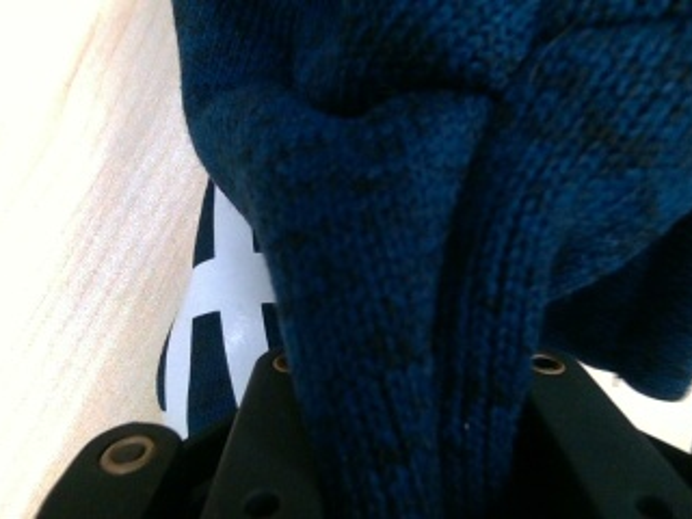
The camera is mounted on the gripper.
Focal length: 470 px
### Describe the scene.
A dark blue knitted item fills much of the view, hanging down between black gripper fingers. Behind it is a dark object with a bold white pattern, partly hidden. Pale wood shows on the left.

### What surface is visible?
A pale, light-coloured wooden surface is visible.

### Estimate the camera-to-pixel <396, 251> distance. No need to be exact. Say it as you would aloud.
six centimetres

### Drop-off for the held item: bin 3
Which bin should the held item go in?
It should go in bin 3.

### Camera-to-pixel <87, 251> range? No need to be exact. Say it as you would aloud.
fifteen centimetres

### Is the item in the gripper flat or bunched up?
Bunched up

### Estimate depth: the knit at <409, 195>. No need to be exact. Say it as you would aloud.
six centimetres

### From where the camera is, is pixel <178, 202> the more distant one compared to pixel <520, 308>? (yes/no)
yes

